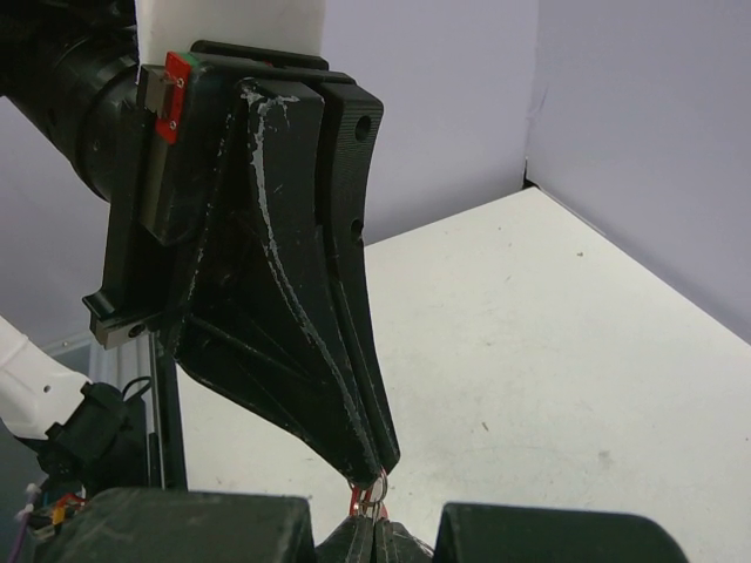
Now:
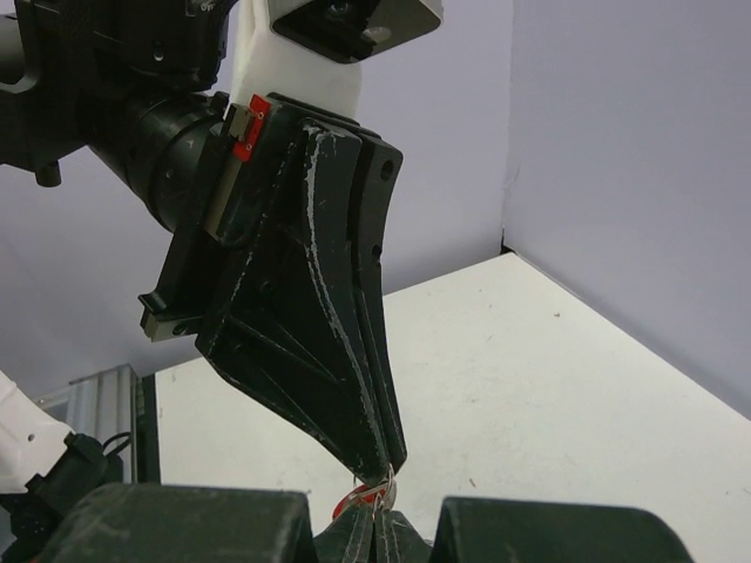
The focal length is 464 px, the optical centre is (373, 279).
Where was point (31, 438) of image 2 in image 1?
[46, 389]
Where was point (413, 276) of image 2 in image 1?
[430, 213]
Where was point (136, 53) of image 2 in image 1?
out of view
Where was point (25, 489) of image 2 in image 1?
[45, 436]
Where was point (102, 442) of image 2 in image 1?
[122, 387]
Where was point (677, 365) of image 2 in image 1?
[705, 307]
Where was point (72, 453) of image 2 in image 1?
[89, 402]
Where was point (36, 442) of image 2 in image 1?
[53, 393]
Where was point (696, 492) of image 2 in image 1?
[714, 438]
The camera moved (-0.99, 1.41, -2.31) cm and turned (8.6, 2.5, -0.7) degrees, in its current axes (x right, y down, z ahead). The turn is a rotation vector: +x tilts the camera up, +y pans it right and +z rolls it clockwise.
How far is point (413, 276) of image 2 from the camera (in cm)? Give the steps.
In image 1: (430, 213)
Lens distortion: small
With the camera's turn undone = (430, 213) rotated by (-8.6, -2.5, 0.7) degrees = (409, 284)
Parallax in y = 284 - 276 = 8 px, too small to triangulate
Depth by eye ≈ 89.7 cm
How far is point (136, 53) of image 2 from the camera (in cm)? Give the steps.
In image 1: out of view, so can't triangulate
Depth by eye ≈ 16.4 cm
